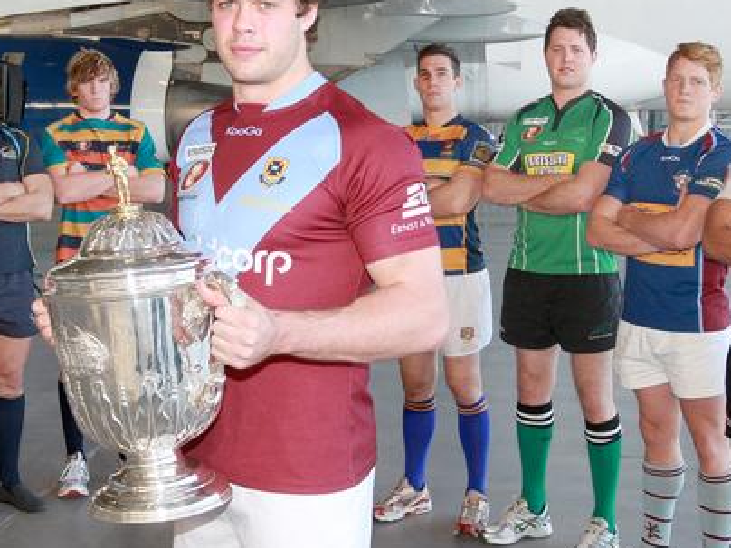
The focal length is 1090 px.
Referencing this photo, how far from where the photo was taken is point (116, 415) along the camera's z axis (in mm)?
1540

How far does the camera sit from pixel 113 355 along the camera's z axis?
1.49 m

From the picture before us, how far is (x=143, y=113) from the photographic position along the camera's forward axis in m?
8.05

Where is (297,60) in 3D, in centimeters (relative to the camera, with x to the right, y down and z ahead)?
(-11, -35, 178)

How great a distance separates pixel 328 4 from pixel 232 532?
6.60 metres

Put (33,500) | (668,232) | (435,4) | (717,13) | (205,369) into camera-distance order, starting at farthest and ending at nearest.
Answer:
(717,13)
(435,4)
(33,500)
(668,232)
(205,369)

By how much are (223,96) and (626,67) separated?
3587mm

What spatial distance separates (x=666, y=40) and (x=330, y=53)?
3310 mm

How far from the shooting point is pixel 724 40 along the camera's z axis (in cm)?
970

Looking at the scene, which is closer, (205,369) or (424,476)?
(205,369)

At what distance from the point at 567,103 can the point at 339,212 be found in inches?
85.3

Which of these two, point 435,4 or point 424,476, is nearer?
point 424,476

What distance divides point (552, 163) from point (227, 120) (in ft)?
6.74

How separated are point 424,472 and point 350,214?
8.76 ft

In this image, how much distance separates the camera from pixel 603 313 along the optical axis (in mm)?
3659

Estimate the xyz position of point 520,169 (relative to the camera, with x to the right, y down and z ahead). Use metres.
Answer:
(0.54, -0.37, 3.83)

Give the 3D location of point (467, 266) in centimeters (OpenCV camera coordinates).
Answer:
(39, -3, 416)

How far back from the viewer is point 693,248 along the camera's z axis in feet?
11.1

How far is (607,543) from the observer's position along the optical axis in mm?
3636

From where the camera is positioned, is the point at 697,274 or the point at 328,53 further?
the point at 328,53

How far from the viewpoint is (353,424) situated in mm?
1857

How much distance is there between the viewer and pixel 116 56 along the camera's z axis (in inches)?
321

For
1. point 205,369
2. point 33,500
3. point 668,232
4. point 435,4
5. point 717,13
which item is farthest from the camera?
point 717,13
